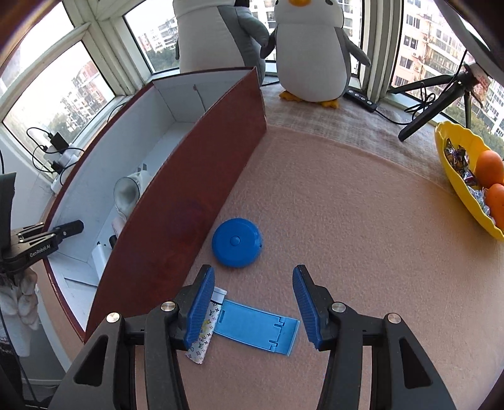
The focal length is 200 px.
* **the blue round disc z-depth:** 18.8 cm
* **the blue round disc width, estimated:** 4.9 cm
